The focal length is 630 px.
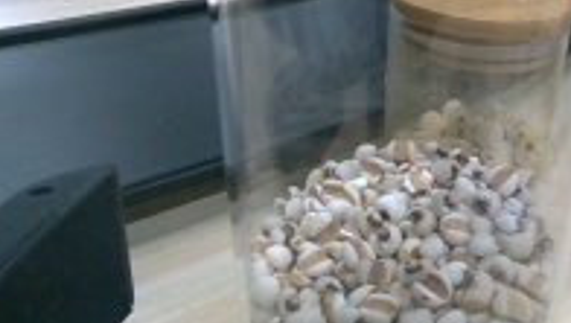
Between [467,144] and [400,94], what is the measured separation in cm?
1.2

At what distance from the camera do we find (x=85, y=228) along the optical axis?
86mm

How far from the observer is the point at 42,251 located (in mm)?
76

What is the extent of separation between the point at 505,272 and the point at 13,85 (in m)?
0.300

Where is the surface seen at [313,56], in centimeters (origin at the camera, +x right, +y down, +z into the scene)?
(0.4, -1.4, 8.4)

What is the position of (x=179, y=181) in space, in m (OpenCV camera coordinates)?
(-0.038, 0.007, 0.241)

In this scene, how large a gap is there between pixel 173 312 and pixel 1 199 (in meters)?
0.088

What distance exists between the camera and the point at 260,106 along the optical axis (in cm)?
9.4

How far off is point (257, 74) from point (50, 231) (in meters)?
0.033

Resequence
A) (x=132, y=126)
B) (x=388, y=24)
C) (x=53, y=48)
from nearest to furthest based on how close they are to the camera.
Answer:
(x=388, y=24) < (x=132, y=126) < (x=53, y=48)

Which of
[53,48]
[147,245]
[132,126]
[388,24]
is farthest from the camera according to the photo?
[53,48]

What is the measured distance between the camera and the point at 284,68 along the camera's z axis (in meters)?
0.088

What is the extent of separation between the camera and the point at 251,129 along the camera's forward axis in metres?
0.097

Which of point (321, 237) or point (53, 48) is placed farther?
point (53, 48)

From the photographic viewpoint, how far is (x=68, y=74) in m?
0.349

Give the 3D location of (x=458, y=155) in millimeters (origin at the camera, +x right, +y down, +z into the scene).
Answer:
(24, -1, 87)

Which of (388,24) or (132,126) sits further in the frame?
(132,126)

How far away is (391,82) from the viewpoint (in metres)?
0.083

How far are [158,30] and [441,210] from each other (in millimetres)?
347

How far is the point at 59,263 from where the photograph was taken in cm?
8.0

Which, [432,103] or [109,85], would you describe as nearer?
[432,103]

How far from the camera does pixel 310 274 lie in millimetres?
101

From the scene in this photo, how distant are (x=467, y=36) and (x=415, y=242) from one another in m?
0.032
